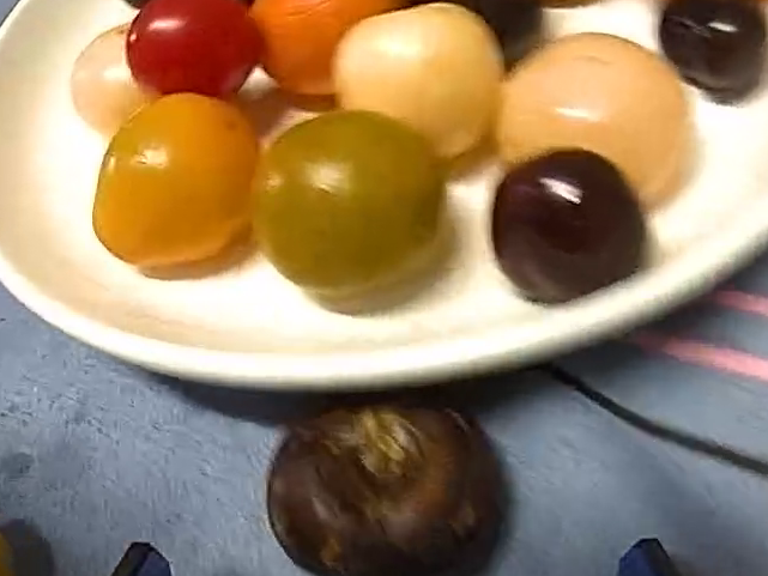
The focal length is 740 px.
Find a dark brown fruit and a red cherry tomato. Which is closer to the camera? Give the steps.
Dark brown fruit: pixel (385, 501), depth ≈ 12.5 cm
Red cherry tomato: pixel (192, 36), depth ≈ 15.7 cm
Depths: 12.5 < 15.7
Closer: dark brown fruit
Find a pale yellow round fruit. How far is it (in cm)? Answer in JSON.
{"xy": [424, 68], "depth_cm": 15.0}
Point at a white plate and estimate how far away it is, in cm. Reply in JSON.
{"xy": [25, 155], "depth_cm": 18.8}
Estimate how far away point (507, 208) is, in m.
0.134
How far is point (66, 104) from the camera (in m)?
0.206
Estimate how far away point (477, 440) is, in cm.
13.2
